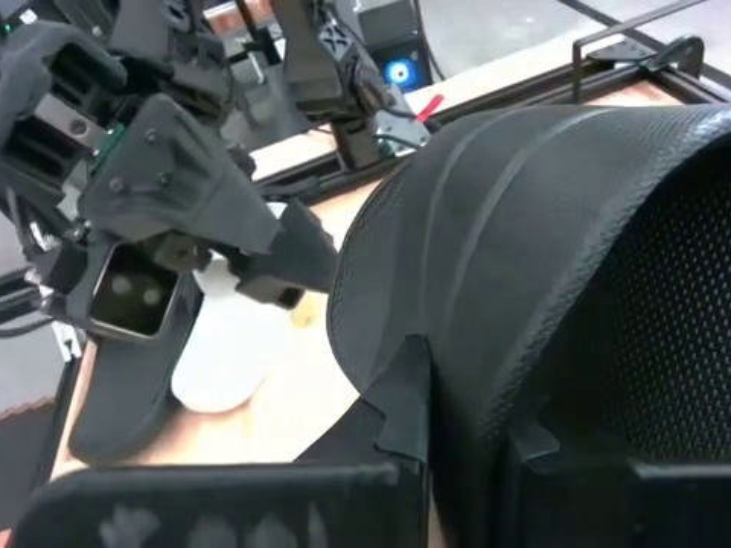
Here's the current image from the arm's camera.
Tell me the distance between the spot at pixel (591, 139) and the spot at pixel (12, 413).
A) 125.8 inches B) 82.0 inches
B

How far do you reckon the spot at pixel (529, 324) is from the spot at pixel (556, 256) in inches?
0.4 inches

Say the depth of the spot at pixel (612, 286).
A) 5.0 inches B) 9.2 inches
A

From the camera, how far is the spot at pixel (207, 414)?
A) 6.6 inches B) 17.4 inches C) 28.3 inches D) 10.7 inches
B

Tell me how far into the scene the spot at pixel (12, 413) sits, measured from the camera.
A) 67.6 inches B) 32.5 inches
A

